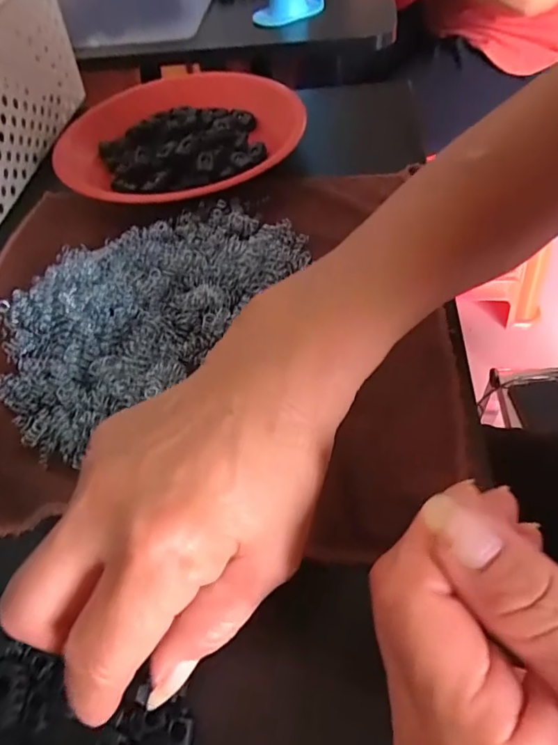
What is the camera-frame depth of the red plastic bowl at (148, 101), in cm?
41.3
